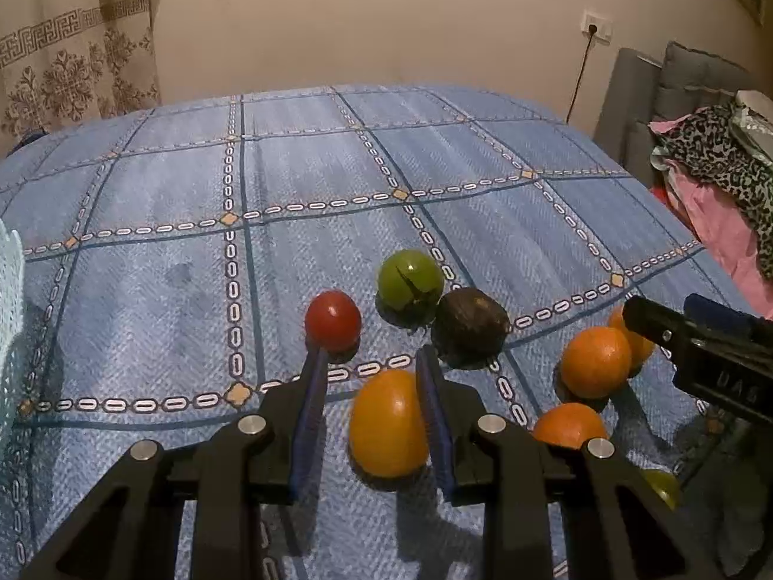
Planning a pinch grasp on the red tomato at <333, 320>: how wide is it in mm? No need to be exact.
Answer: 26
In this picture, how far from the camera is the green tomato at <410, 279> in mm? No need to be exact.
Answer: 177
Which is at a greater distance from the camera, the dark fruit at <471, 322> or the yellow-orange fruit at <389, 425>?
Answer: dark fruit
